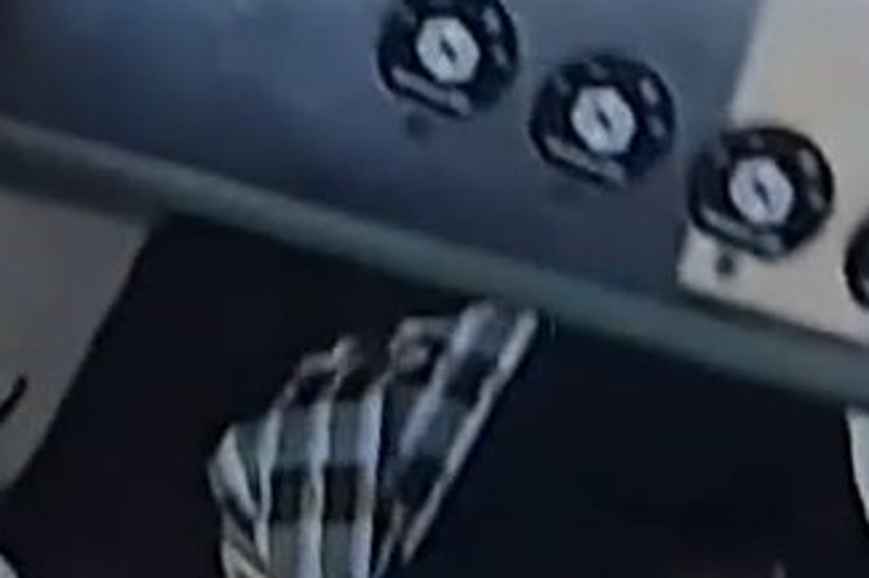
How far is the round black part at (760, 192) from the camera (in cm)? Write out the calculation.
Edge pixels: (687, 192), (834, 192)
Physical size ≈ 2.5 cm
Size in the image = 834 - 687 = 147 px
Focal length ≈ 2100 px
Distance from the camera = focal length · physical size / size in the image = 2100 · 2.5 / 147 = 35.7 cm
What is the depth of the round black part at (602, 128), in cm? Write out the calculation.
Edge pixels: (529, 119), (675, 119)
Physical size ≈ 2.5 cm
Size in the image = 675 - 529 = 146 px
Distance from the camera = focal length · physical size / size in the image = 2100 · 2.5 / 146 = 36.0 cm
